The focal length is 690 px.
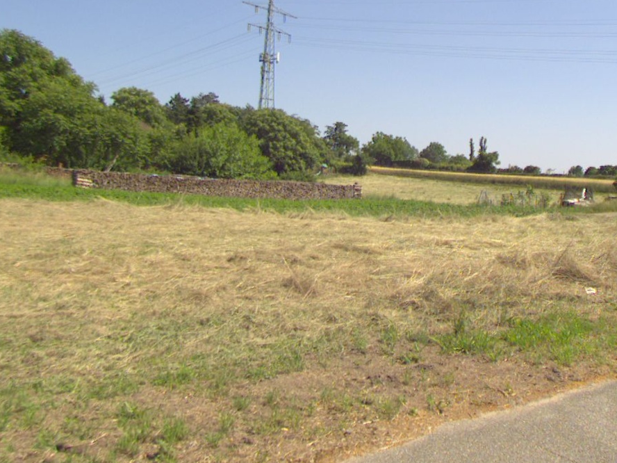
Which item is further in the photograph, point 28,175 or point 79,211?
point 28,175

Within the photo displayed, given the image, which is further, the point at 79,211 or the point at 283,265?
the point at 79,211

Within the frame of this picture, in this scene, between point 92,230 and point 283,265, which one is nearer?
point 283,265

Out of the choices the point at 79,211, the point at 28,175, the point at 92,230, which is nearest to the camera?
the point at 92,230

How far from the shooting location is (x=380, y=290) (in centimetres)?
914

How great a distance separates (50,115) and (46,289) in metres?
46.5

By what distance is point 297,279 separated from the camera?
9.08 metres

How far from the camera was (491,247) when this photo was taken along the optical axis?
14213 mm

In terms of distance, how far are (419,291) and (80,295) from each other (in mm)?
3913

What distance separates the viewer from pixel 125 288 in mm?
8931

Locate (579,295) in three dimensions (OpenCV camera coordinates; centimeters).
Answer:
(306, 69, 768)

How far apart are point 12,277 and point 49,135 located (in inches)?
1795

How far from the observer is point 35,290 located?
859 cm

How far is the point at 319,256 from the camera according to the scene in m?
12.3

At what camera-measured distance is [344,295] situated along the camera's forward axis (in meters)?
8.55

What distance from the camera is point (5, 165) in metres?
45.8

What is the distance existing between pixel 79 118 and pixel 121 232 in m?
40.5

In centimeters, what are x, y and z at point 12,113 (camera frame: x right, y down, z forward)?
(-2395, -929, 5699)

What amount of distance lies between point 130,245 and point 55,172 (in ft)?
131

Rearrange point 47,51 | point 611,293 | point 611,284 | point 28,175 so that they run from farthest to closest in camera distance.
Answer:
point 47,51 → point 28,175 → point 611,284 → point 611,293

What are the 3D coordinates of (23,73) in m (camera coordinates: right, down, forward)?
(-23.90, -12.86, 58.63)

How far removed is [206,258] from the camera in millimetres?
11412

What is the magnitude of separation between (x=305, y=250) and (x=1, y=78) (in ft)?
177
